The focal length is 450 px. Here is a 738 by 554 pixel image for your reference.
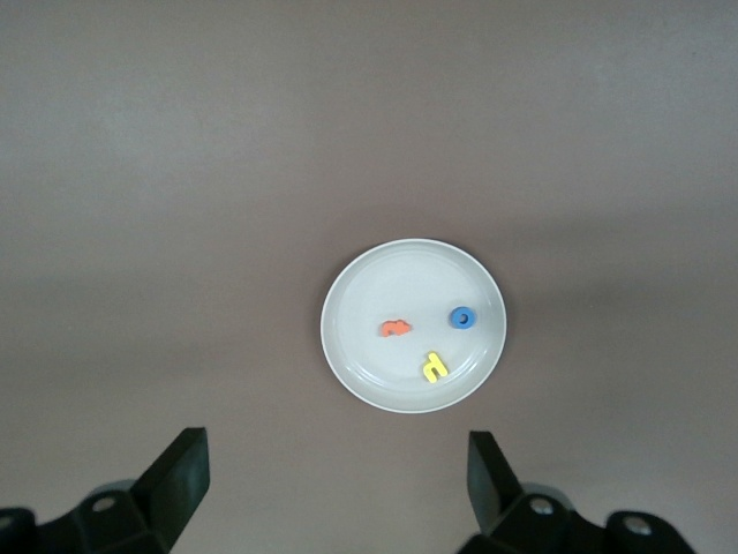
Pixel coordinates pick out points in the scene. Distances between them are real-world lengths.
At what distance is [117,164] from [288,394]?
1.019 ft

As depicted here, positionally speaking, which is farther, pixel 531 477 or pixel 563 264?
pixel 531 477

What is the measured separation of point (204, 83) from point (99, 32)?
0.11 m

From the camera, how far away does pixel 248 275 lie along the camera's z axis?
48.8cm

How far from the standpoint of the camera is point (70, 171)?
1.516 ft

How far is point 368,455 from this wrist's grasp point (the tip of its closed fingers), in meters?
0.41

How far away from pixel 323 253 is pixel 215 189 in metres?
0.13

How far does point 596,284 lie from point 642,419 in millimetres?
181

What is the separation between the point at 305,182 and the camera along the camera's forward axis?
461 millimetres

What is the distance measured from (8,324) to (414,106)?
513 millimetres

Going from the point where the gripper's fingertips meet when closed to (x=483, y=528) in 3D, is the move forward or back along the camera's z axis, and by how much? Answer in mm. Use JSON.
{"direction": "back", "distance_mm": 38}

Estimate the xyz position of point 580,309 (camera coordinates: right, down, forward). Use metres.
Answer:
(0.230, 0.034, 0.490)

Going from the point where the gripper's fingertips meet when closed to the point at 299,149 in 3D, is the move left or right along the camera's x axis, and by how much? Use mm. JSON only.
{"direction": "left", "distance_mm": 63}

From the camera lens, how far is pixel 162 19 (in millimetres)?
425

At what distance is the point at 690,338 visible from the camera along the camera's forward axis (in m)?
0.49

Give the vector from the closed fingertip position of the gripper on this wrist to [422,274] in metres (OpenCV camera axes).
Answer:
(0.065, -0.065, 0.316)

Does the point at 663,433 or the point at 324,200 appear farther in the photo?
the point at 663,433

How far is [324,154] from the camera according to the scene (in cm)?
45.4

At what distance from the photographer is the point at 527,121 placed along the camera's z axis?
0.44 m

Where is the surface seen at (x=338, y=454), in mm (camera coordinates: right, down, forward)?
(-41, 214, 543)

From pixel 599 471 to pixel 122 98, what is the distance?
680 mm

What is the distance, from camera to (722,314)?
0.49m

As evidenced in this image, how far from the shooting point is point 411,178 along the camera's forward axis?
1.505 feet

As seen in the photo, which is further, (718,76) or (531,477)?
(531,477)

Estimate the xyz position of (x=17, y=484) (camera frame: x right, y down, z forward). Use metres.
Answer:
(-0.446, 0.259, 0.558)
